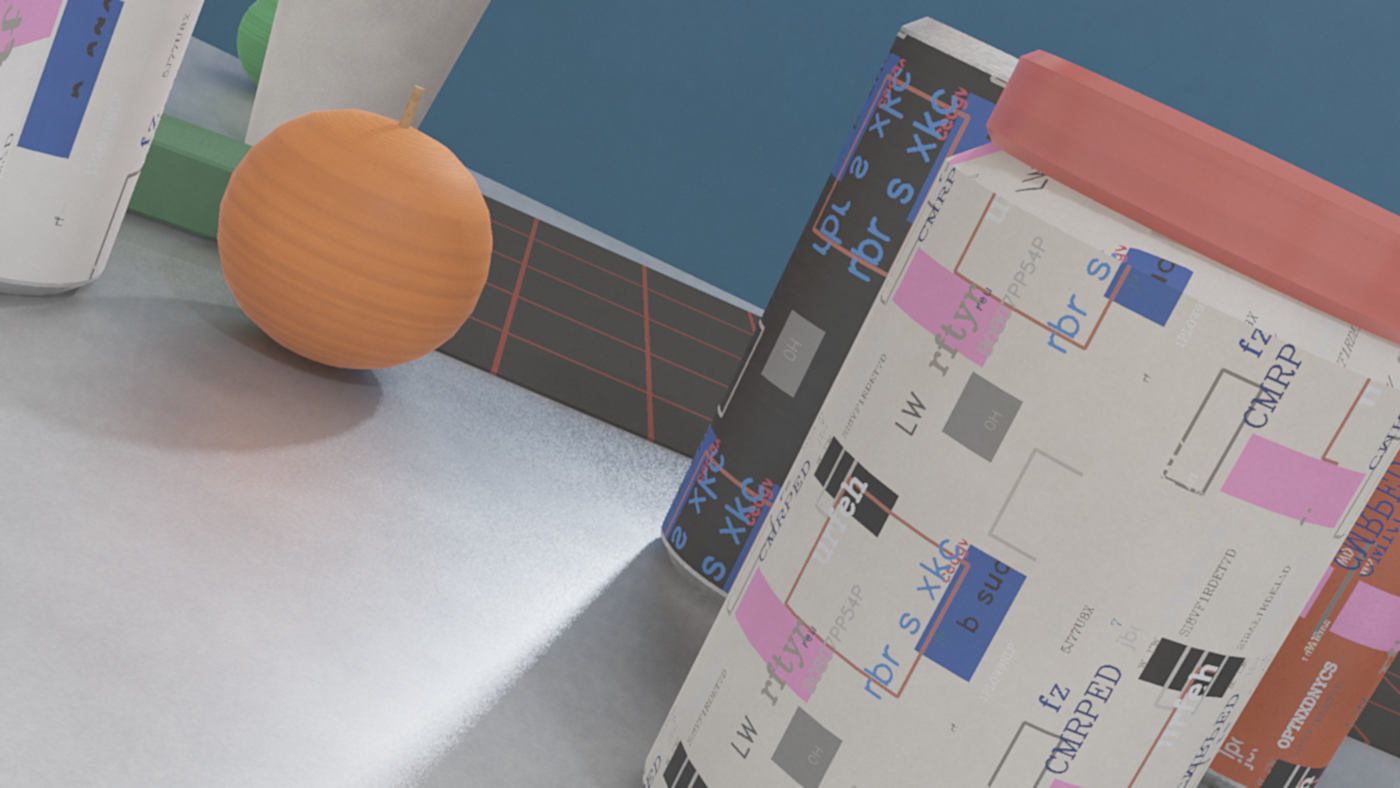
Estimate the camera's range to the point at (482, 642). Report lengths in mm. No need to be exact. 305 mm.
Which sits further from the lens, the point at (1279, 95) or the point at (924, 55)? The point at (1279, 95).
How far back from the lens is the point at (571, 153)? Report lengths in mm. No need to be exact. 1066 mm.
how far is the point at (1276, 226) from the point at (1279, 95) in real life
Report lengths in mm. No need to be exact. 859 mm.
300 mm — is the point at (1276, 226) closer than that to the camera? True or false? True.
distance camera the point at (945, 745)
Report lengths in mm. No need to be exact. 230 mm.
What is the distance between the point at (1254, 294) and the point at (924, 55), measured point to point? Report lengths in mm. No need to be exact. 145 mm.
